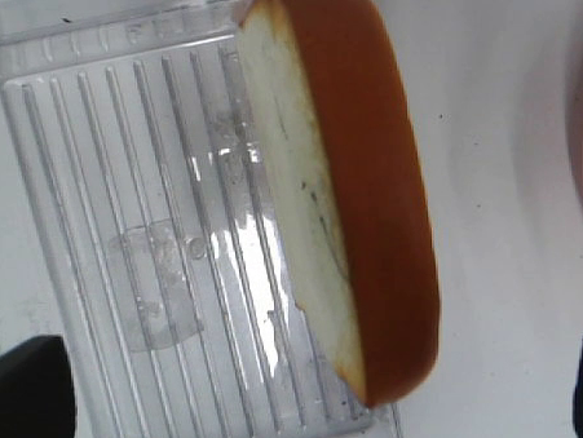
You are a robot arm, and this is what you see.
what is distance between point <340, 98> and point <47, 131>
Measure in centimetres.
17.7 cm
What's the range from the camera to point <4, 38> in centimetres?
25.5 cm
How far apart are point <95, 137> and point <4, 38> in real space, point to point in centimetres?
5.0 cm
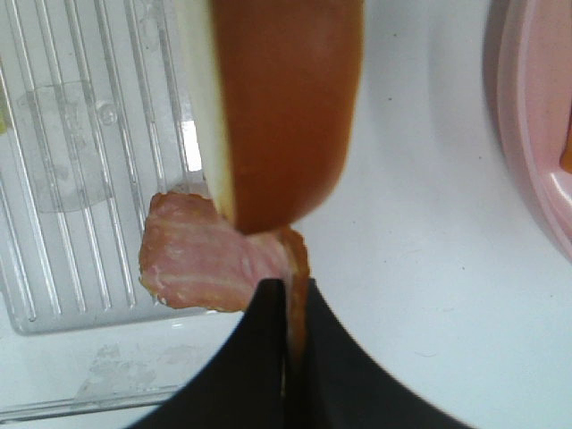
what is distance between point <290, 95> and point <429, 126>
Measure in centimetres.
15.0 cm
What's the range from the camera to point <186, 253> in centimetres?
17.6 cm
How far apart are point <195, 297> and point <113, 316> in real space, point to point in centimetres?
4.8 cm
